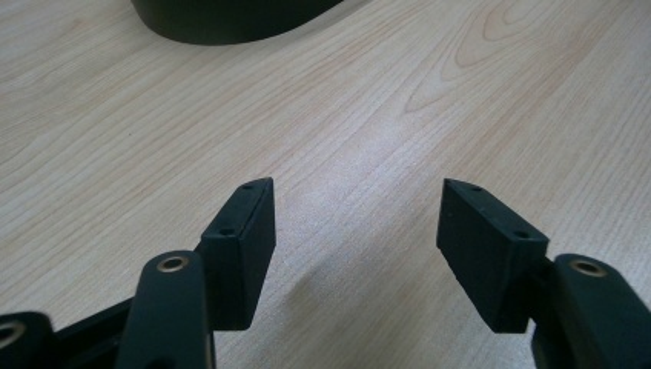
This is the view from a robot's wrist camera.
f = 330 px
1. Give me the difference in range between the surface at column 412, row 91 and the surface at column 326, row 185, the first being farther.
2.8 centimetres
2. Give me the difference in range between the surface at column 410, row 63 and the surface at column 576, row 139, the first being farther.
3.4 centimetres
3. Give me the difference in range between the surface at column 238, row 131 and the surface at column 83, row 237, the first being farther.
2.7 centimetres
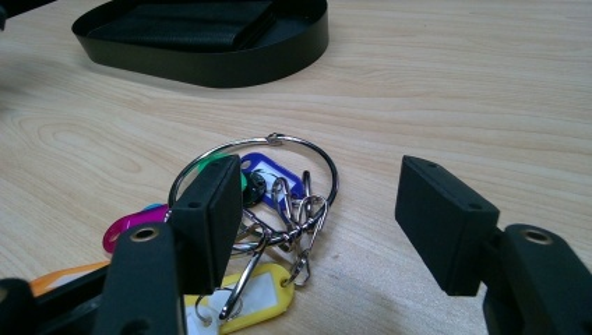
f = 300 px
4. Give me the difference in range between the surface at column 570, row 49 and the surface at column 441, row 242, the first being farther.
15.1 centimetres
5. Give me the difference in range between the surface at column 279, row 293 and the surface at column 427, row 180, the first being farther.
3.6 centimetres
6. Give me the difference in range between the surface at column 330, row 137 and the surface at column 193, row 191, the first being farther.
11.3 centimetres
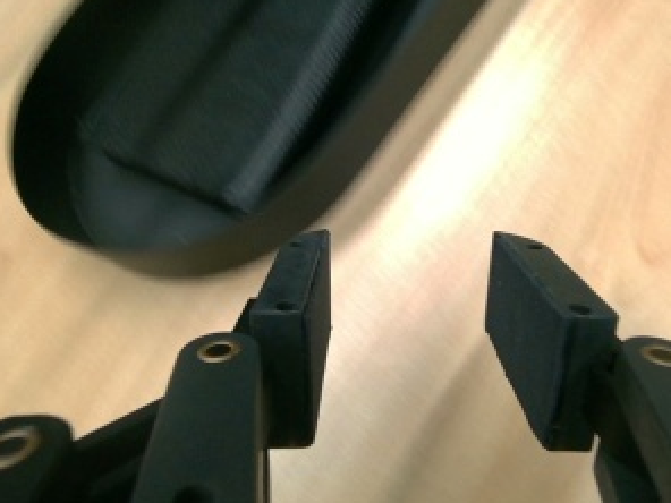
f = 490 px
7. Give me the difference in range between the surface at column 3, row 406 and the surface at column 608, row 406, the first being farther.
12.5 centimetres
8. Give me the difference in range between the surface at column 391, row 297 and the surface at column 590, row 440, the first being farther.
8.2 centimetres
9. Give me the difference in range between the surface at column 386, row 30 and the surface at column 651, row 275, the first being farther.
5.9 centimetres
